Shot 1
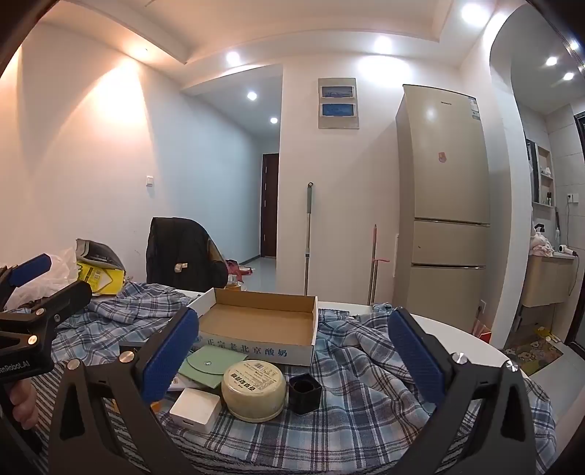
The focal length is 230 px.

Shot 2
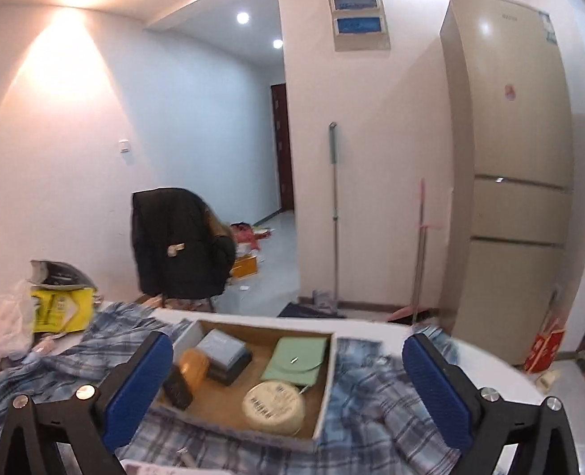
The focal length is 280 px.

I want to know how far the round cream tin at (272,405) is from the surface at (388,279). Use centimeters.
148.5 centimeters
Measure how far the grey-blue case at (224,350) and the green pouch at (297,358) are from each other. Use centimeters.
11.0 centimeters
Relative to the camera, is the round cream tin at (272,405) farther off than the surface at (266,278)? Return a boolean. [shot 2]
False
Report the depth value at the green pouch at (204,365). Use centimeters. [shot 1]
24.4 centimeters
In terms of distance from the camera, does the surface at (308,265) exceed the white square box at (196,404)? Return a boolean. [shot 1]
True
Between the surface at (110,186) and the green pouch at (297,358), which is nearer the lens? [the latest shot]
The green pouch at (297,358)
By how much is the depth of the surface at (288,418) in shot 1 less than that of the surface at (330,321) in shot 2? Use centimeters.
30.4 centimeters
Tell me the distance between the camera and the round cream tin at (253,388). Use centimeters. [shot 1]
19.2 centimeters
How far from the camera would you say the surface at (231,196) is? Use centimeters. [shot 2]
328.9 centimeters
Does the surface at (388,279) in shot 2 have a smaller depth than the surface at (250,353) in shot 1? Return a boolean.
False
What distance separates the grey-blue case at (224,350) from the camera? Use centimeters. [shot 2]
36.9 centimeters
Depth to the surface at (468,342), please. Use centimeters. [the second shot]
105.6 centimeters
